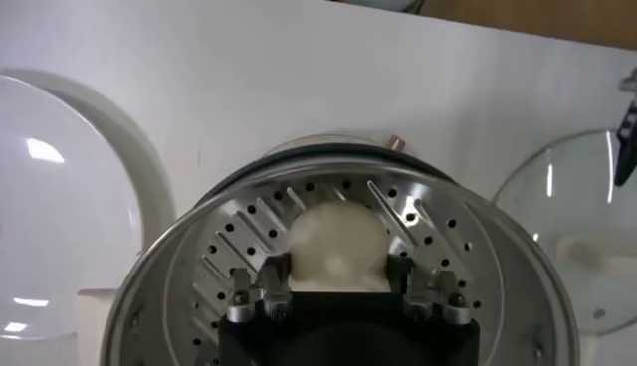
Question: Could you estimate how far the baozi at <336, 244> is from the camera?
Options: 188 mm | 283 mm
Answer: 188 mm

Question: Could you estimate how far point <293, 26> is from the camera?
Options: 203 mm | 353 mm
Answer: 353 mm

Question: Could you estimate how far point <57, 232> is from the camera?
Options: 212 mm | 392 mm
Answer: 392 mm

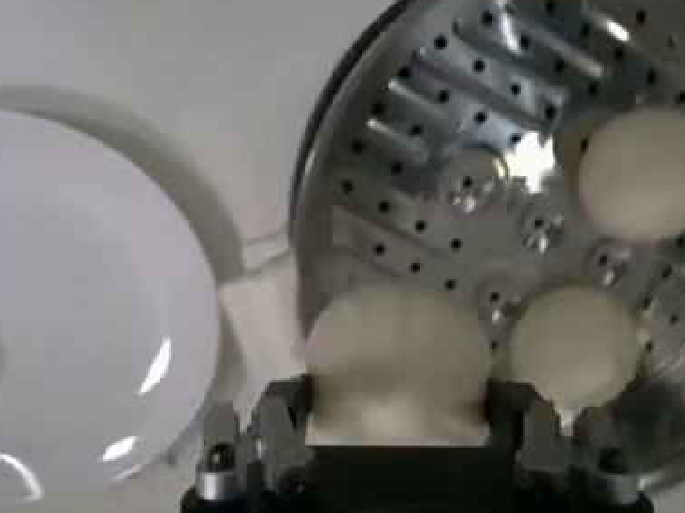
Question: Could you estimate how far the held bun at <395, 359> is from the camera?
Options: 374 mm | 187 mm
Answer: 187 mm

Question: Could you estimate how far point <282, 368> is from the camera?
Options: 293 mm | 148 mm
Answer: 293 mm

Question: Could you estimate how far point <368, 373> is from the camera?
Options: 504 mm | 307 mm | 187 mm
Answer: 187 mm

